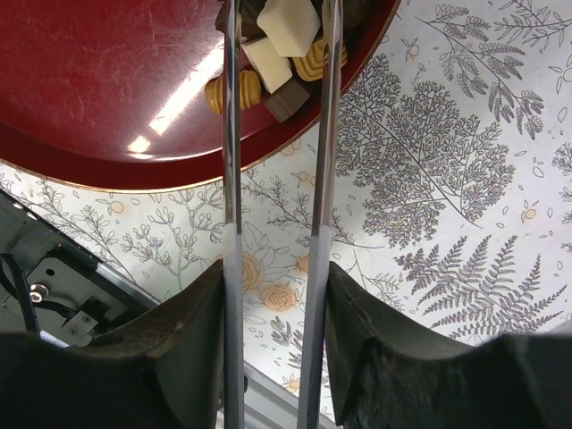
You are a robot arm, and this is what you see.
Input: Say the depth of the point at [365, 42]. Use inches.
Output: 7.8 inches
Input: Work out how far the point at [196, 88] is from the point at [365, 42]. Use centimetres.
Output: 9.9 centimetres
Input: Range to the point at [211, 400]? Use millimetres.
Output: 97 millimetres
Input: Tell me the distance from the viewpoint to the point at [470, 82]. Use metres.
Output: 0.234 metres
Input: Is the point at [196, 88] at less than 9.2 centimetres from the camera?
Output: no
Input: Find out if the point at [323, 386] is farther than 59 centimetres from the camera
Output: no
